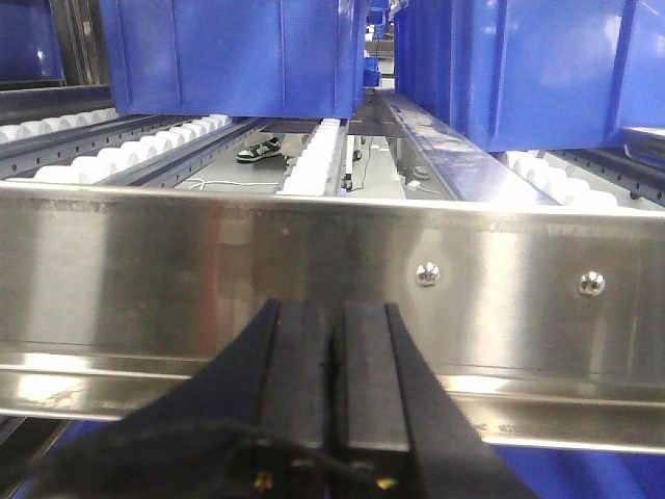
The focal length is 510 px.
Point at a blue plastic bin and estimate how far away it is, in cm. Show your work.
Position in the image: (236, 57)
Opposite edges: (109, 58), (361, 58)
Size in pixels = 361 − 109 = 252 px
Real size ≈ 32.1 cm
Distance = focal length × real size ÷ size in pixels = 510 × 32.1 ÷ 252 = 65.0 cm
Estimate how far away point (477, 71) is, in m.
0.444
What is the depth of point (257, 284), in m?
0.193
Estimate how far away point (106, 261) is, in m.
0.196
